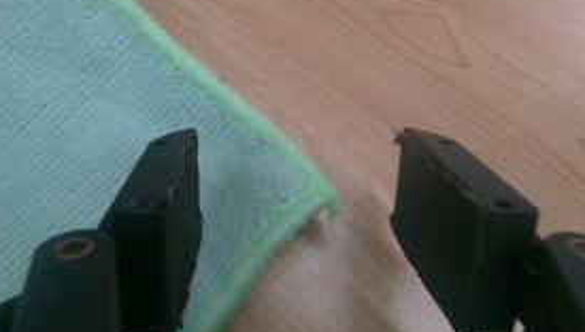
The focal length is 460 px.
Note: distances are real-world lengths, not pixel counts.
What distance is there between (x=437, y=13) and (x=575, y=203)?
0.227 ft

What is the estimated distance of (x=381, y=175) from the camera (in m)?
0.131

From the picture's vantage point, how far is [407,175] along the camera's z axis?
9.5cm

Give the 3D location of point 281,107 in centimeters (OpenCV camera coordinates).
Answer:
(-0.3, -1.7, 13.7)

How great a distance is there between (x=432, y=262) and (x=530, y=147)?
6.9 centimetres

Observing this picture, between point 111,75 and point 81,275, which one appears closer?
point 81,275

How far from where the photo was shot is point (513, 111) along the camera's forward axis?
5.52 inches

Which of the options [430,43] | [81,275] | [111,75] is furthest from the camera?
[430,43]

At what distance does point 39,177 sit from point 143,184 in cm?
4.9

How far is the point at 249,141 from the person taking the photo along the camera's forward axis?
0.111m

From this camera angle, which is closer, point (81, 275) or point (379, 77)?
point (81, 275)

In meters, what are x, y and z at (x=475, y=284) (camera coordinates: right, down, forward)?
(0.028, 0.018, 0.076)

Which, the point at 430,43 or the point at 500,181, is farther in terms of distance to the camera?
the point at 430,43

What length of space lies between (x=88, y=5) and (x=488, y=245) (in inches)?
4.76

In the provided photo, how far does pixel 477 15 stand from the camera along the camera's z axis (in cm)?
15.1

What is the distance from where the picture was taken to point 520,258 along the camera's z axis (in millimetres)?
74

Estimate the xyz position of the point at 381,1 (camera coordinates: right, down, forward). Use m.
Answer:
(0.029, -0.054, 0.152)

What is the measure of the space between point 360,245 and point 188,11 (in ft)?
0.298

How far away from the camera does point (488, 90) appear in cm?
14.2

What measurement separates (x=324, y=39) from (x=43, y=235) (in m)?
0.097

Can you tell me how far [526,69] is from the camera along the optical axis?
0.145 m

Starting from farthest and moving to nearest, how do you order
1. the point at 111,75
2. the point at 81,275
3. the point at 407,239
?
the point at 111,75
the point at 407,239
the point at 81,275

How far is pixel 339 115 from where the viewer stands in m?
0.137
